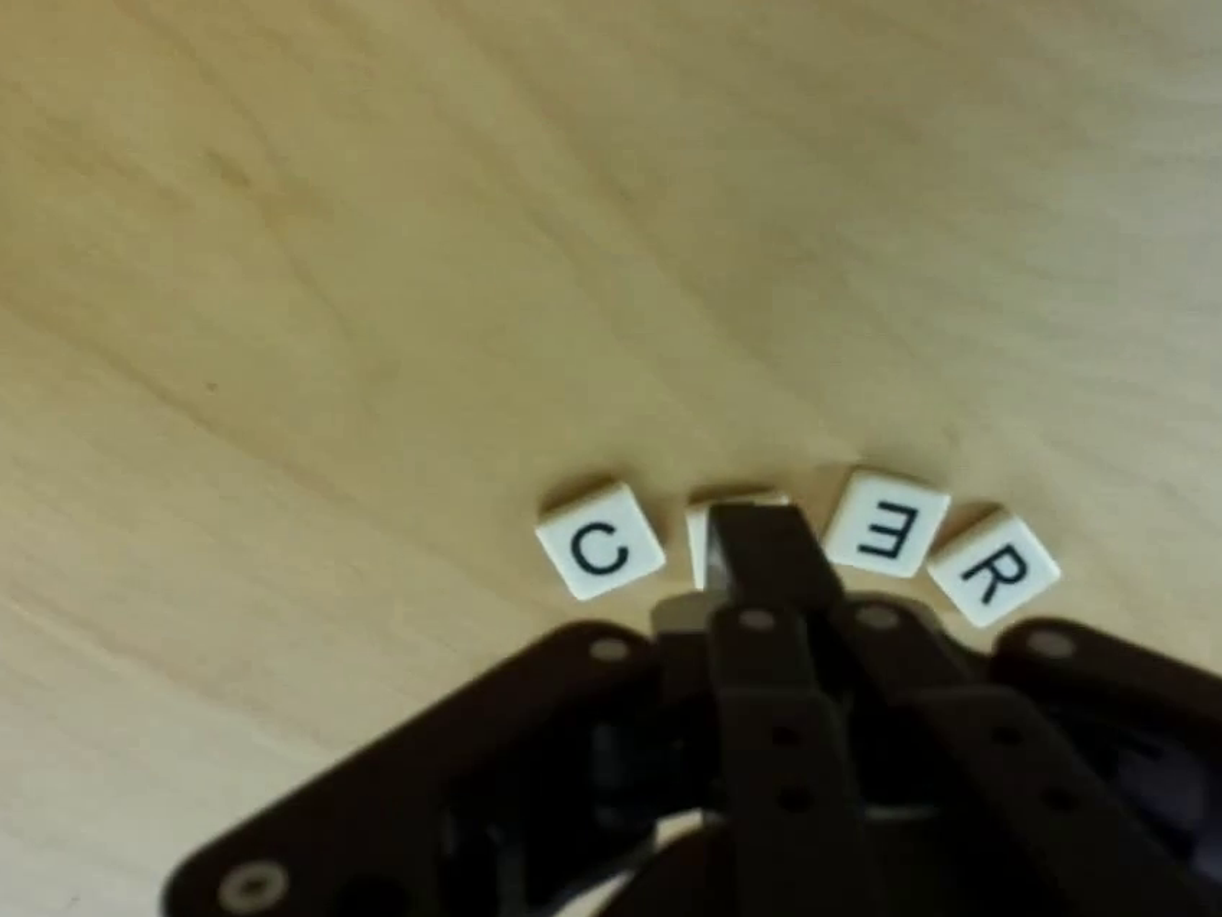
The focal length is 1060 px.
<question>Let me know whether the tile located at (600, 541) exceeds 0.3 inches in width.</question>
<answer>Yes.</answer>
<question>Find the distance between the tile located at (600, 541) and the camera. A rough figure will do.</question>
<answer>Approximately 8 inches.</answer>
